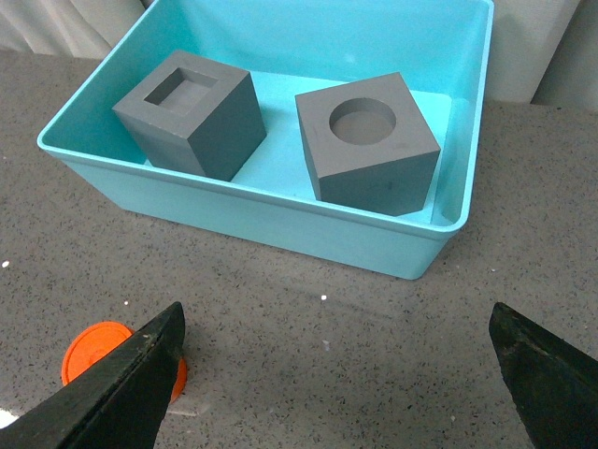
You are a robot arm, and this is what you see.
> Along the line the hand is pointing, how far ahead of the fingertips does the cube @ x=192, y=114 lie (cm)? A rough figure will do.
about 24 centimeters
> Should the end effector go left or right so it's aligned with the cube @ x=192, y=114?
left
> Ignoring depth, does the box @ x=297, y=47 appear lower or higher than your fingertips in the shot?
higher
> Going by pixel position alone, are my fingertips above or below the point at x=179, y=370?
above
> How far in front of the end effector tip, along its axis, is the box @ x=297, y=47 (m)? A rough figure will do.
about 0.38 meters
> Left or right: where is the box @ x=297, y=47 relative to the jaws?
left
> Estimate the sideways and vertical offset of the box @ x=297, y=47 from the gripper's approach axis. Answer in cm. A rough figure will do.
left: 1 centimeter, up: 4 centimeters
